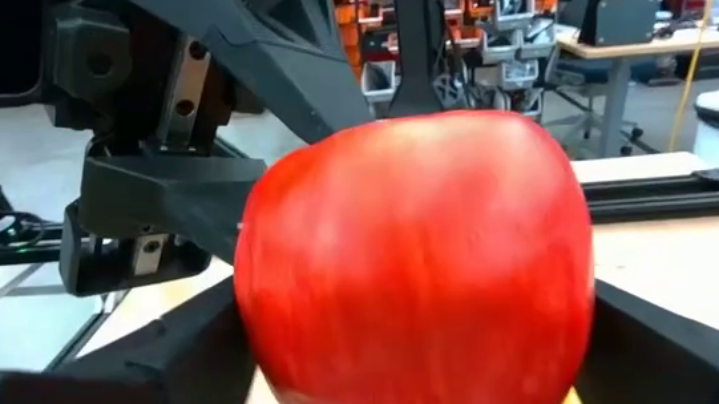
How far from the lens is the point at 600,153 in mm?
2319

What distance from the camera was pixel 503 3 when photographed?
1792 millimetres

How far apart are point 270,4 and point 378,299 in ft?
0.282

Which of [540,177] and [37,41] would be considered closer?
[540,177]

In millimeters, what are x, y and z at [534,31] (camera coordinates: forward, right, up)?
(1836, 749, 728)

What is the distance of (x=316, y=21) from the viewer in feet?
0.355

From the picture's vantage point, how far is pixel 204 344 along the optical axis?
72mm

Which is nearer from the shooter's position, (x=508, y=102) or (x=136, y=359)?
(x=136, y=359)

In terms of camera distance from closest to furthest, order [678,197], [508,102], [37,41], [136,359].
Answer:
1. [136,359]
2. [37,41]
3. [678,197]
4. [508,102]

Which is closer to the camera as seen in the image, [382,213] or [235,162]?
[382,213]

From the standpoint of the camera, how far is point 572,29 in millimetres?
2050

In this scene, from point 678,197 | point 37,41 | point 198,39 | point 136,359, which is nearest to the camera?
point 136,359

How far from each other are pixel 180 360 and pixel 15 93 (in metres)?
0.105

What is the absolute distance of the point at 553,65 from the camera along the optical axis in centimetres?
242.6

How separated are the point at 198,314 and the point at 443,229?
0.151 ft

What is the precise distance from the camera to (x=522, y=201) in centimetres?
6.7

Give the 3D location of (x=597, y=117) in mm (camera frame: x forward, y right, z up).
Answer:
(2608, 1448, 513)

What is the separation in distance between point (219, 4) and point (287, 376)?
0.076 metres

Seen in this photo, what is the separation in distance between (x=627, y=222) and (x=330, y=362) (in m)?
0.513

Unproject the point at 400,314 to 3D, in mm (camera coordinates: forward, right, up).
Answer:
(65, 6, -17)

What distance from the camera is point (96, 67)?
11.9cm

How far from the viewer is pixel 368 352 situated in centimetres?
6.7
